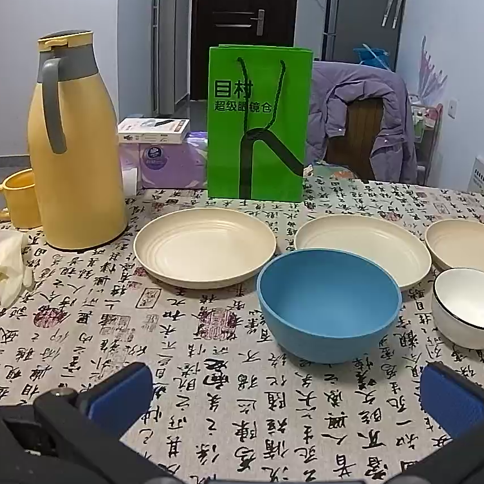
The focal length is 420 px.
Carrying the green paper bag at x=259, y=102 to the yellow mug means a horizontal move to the left in the frame.
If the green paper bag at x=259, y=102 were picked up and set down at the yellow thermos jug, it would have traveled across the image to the left.
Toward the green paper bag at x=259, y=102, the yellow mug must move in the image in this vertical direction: up.
